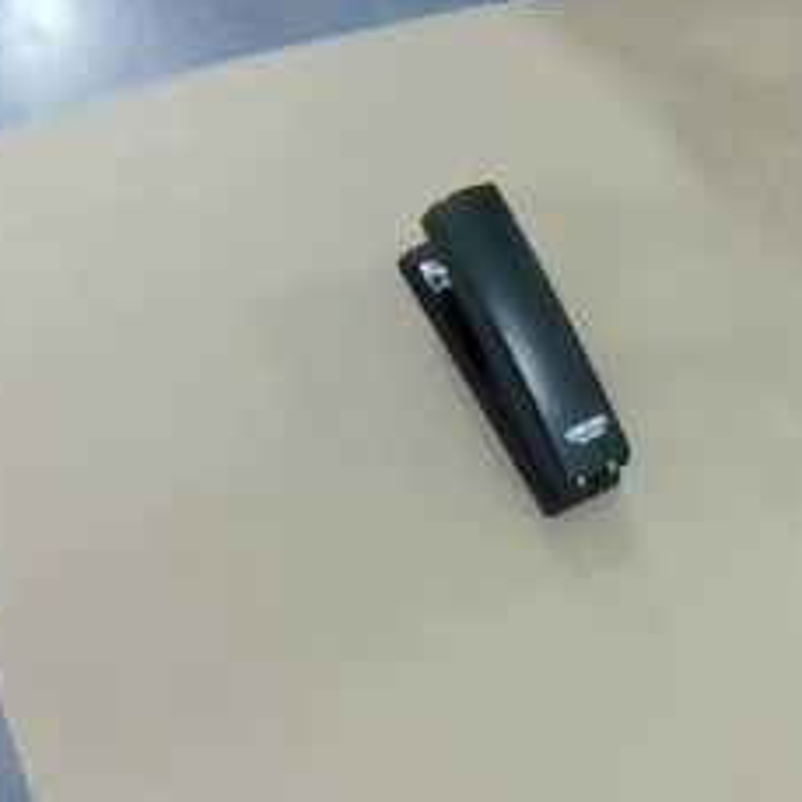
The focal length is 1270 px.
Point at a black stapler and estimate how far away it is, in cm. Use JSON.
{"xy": [474, 271], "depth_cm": 43.6}
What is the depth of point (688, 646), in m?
0.464
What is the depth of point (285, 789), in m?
0.423
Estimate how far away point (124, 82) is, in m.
1.555
